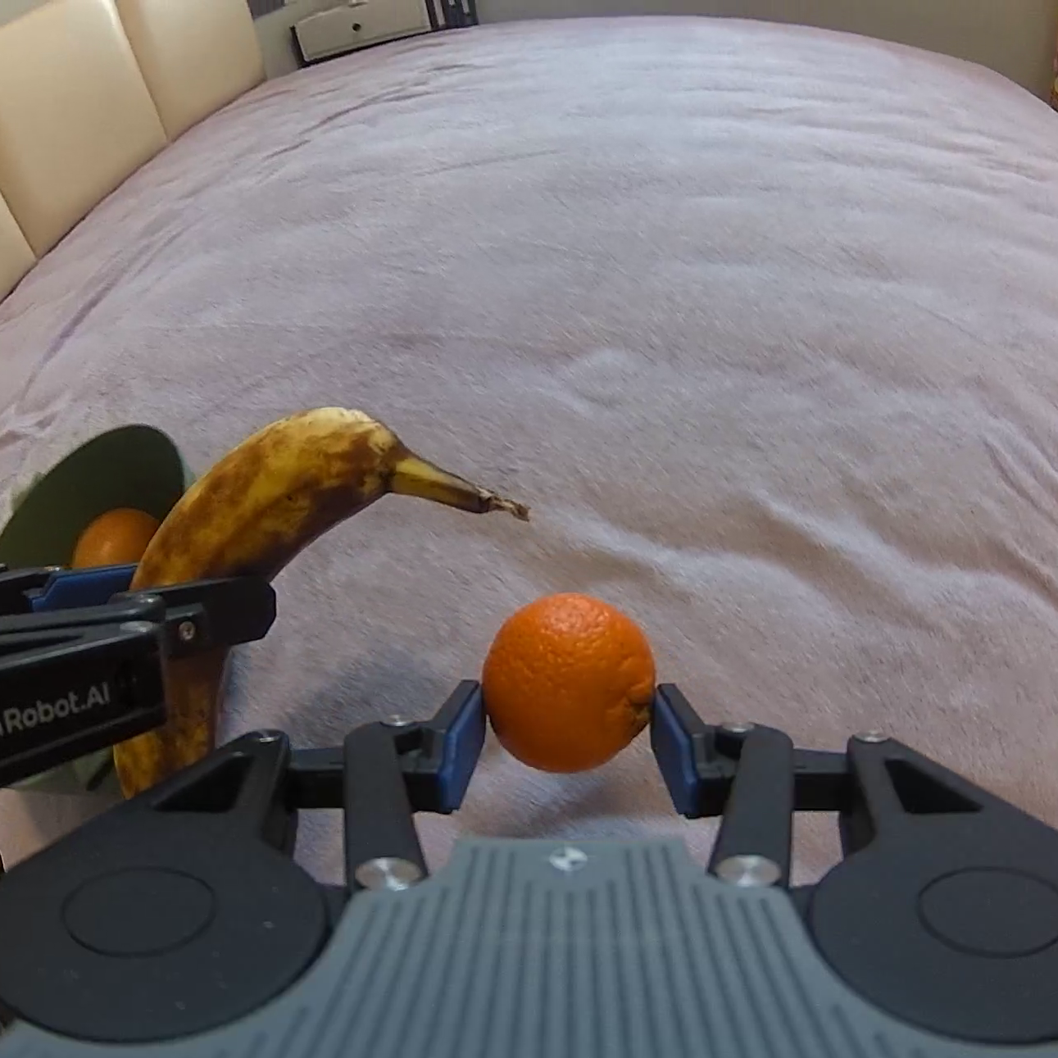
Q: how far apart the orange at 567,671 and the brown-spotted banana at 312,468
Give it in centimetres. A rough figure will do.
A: ~9 centimetres
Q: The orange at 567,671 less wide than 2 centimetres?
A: No
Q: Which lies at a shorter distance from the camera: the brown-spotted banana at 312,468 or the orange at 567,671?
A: The orange
